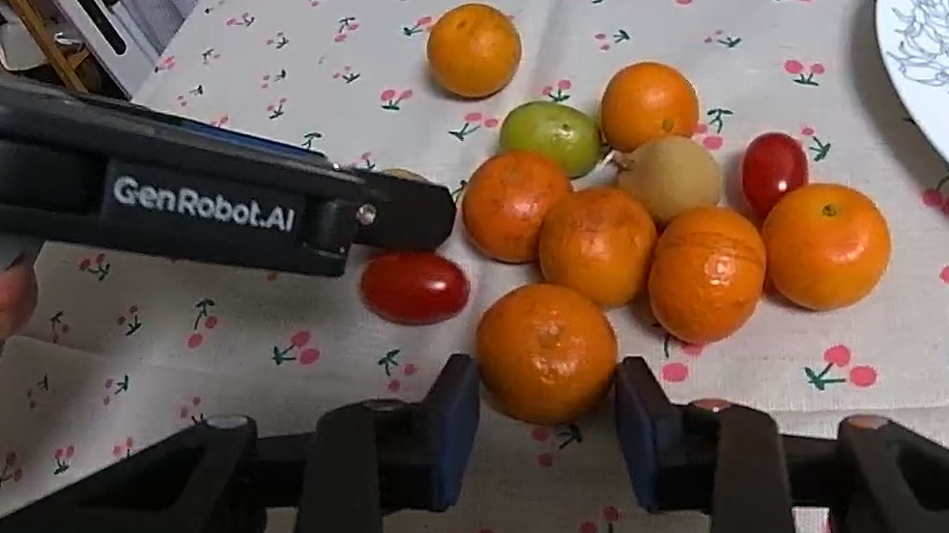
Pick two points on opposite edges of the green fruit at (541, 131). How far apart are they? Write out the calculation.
True size ≈ 3.3 cm
Edges: (504, 118), (604, 154)
Size in pixels = sqrt((604 - 504)^2 + (154 - 118)^2) = 106 px
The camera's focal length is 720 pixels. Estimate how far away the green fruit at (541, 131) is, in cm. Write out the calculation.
Depth = focal length * true size / size in pixels = 720 * 3.3 / 106 = 22.4 cm
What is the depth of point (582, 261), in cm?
17.7
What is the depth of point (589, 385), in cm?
14.2
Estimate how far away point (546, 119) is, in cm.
21.7
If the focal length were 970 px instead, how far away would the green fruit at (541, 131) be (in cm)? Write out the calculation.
Depth = focal length * true size / size in pixels = 970 * 3.3 / 106 = 30.2 cm
